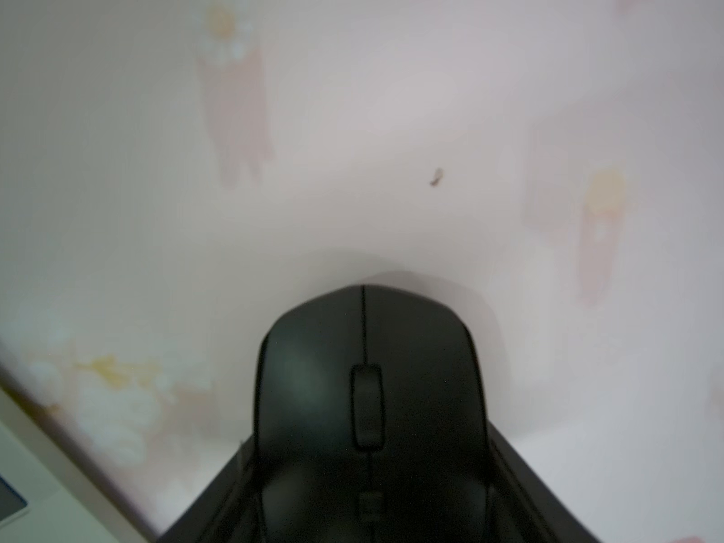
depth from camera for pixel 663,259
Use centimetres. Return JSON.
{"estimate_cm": 7.6}
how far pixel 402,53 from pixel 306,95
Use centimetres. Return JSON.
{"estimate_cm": 2.3}
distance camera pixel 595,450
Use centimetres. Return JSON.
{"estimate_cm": 9.1}
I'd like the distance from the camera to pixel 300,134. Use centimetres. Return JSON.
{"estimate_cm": 7.1}
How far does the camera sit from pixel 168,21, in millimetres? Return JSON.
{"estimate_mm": 65}
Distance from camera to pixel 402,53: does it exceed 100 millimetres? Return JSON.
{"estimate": false}
